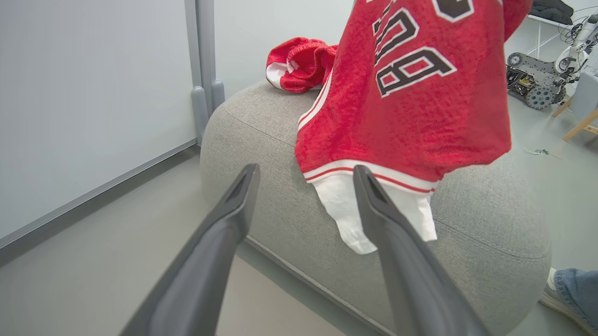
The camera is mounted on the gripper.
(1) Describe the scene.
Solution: A red garment with black and white lettering hangs over a rounded grey ottoman, with white cloth showing beneath it and more red and white fabric behind. Two dark gripper fingers reach in from the bottom. A pale panelled surface stands on the left, and a wheeled machine sits on the grey floor in the upper right.
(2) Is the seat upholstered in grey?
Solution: Yes, the rounded seat is covered in grey fabric.
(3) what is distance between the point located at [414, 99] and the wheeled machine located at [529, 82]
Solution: about 104.5 in
